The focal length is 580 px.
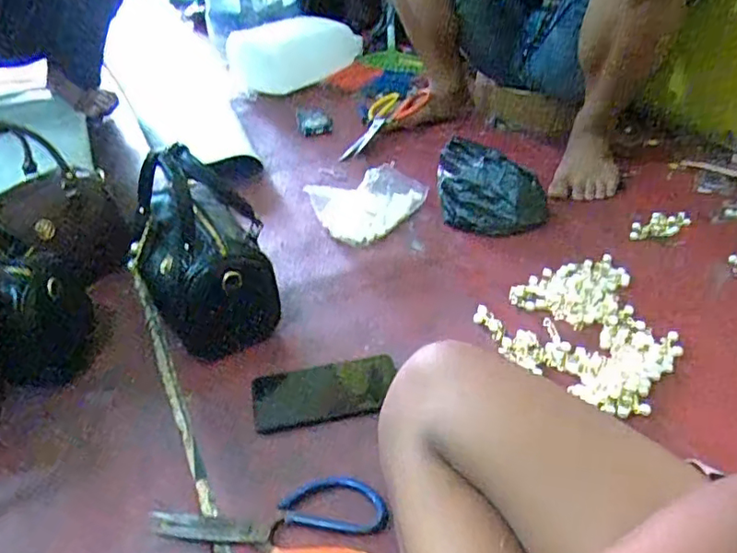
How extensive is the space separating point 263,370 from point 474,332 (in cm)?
27.3

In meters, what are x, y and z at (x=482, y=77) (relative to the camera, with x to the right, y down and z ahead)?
(0.240, -0.420, 1.232)

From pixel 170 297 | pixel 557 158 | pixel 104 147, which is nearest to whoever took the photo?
pixel 170 297

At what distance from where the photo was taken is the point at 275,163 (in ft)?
3.877

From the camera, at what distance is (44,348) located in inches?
25.95

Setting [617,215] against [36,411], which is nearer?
[36,411]

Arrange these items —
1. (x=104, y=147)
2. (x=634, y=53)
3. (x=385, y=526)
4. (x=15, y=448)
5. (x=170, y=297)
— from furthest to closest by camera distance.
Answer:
(x=104, y=147) > (x=634, y=53) > (x=170, y=297) > (x=15, y=448) > (x=385, y=526)

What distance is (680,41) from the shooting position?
957 millimetres

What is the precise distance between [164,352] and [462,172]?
0.554 metres

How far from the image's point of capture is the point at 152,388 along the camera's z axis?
2.293ft

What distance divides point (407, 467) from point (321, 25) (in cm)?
115.4

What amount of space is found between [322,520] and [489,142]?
3.442ft

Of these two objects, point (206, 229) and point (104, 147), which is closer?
point (206, 229)

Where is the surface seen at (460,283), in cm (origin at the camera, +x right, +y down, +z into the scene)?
(13.3, 1.0, 84.0)

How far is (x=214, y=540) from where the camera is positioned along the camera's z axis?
0.532 meters

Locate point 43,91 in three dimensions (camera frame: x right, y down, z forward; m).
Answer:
(-0.850, -0.483, 1.505)

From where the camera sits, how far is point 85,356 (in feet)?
2.261

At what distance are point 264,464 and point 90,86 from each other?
1.219 meters

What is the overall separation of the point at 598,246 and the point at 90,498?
2.685 ft

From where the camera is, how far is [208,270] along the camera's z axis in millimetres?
680

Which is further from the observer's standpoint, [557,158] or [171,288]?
[557,158]

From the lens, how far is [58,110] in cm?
142.8

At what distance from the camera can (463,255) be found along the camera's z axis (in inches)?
36.27
